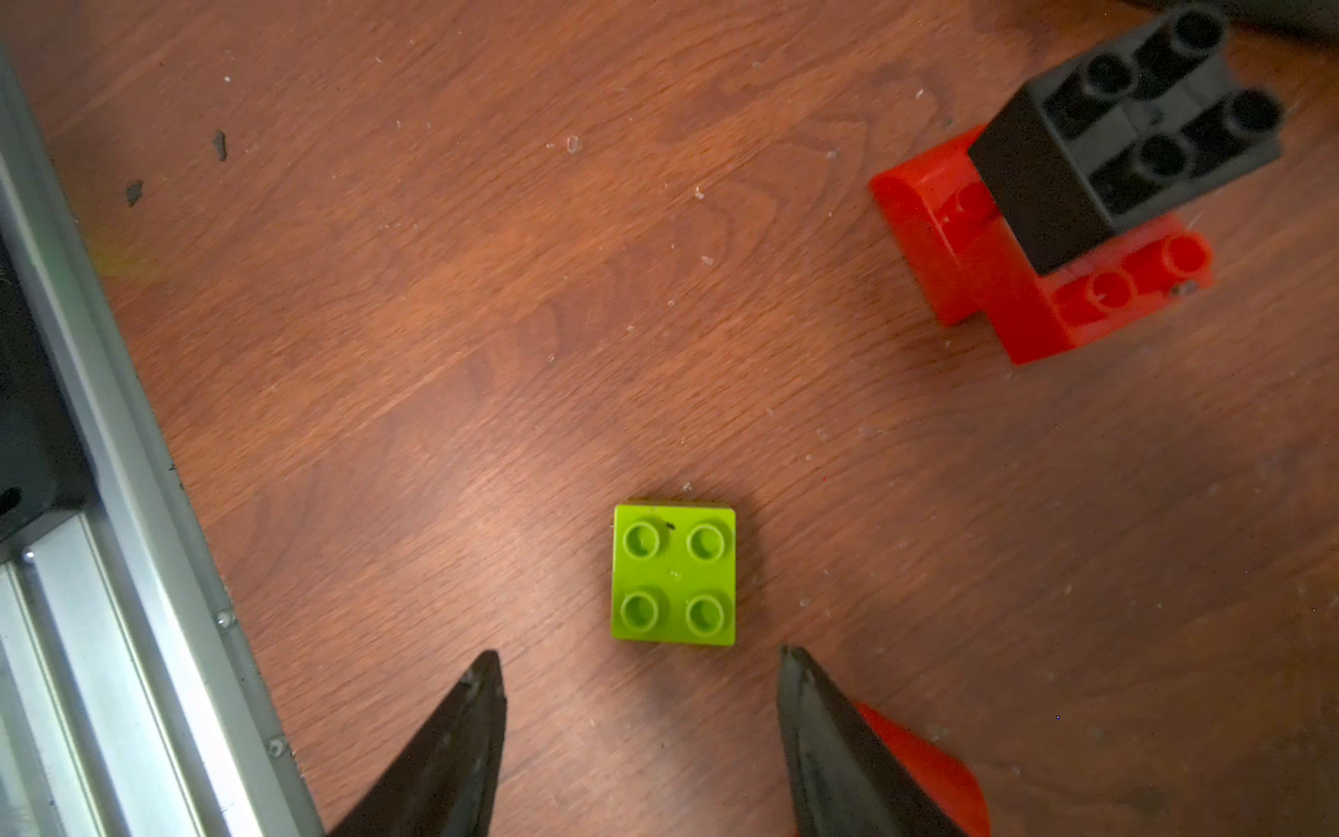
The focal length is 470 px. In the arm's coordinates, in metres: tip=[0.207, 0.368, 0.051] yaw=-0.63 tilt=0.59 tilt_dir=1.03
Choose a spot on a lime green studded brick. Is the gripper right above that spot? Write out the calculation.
Lime green studded brick: at (675, 575)
Spot straight below the gripper: (654, 639)
Gap right in the picture ≈ 0.005 m
Gap up in the picture ≈ 0.015 m
Picture right, in the arm's axes = (cos(yaw), sin(yaw)) = (cos(-0.63), sin(-0.63)) = (0.808, -0.589)
Picture up, in the arm's axes = (-sin(yaw), cos(yaw)) = (0.589, 0.808)
Move = gap right × picture right + gap up × picture up = 0.005 × (0.808, -0.589) + 0.015 × (0.589, 0.808) = (0.013, 0.009) m
Target = tip + move = (0.207, 0.368) + (0.013, 0.009) = (0.220, 0.377) m
Length of the move = √(0.013² + 0.009²) = 0.016 m
Lined up (within 0.02 m)? 0.016 < 0.02, so yes
